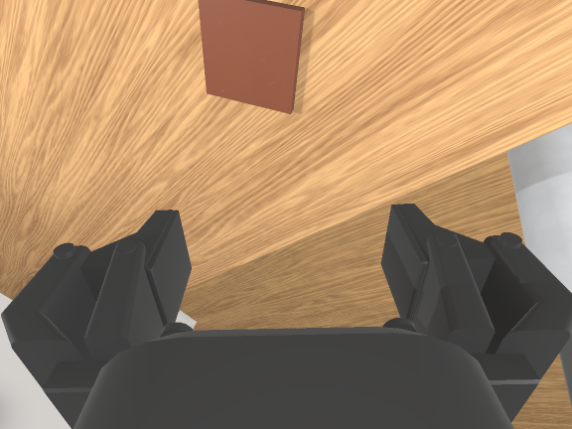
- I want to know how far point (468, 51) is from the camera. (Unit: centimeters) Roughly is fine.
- around 20 centimeters
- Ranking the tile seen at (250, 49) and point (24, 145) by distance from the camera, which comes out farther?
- point (24, 145)
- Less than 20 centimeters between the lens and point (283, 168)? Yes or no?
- no
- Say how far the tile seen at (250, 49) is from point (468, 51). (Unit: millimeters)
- around 135 millimeters
